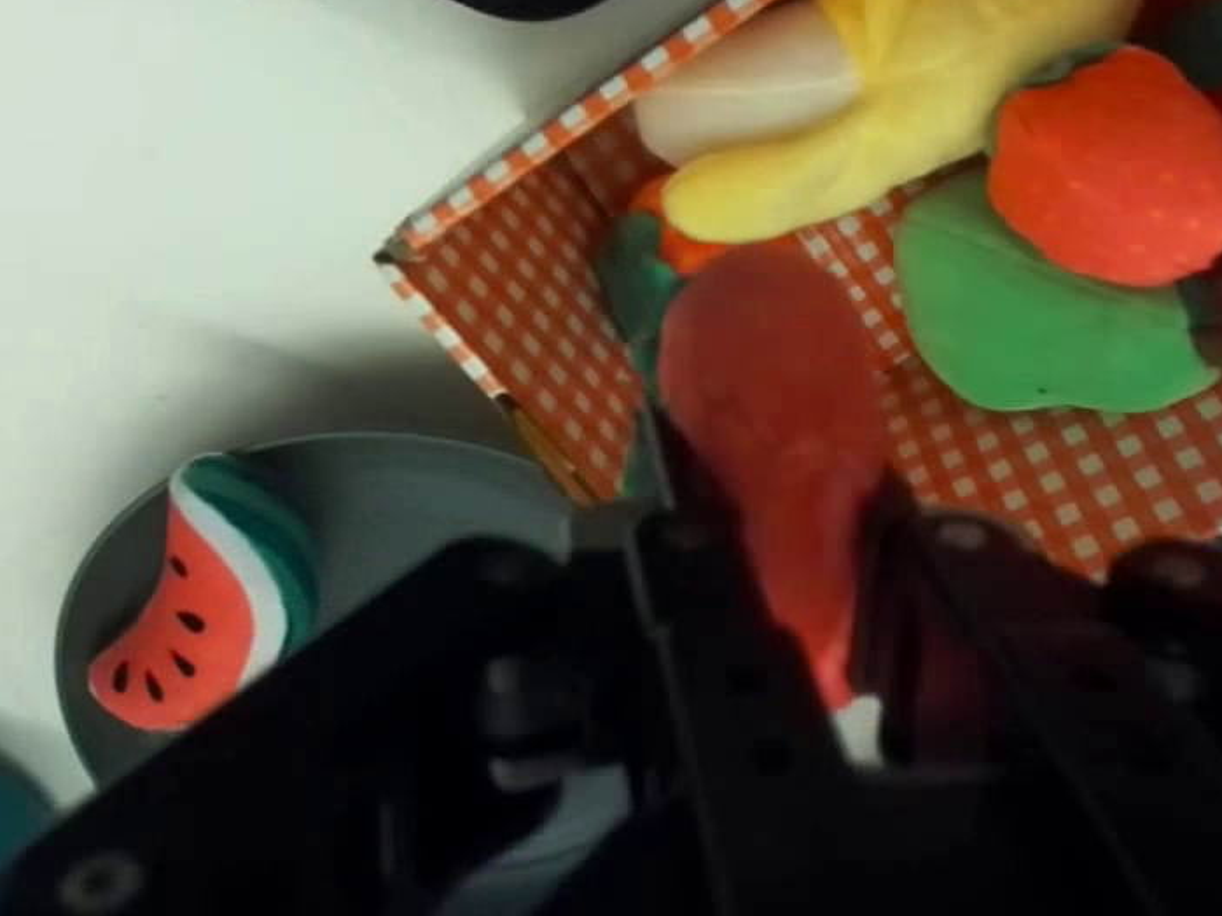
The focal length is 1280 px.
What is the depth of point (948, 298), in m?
0.333
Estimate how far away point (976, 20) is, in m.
0.300
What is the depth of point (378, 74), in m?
0.382
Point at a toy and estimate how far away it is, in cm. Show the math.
Pixel: (1119, 168)
Opposite edges: (1030, 83), (1210, 264)
Apparent size = sqrt((1210 - 1030)^2 + (264 - 83)^2) = 255 px
True size: about 5.6 cm
Distance = focal length * true size / apparent size = 1280 * 5.6 / 255 = 28.1 cm
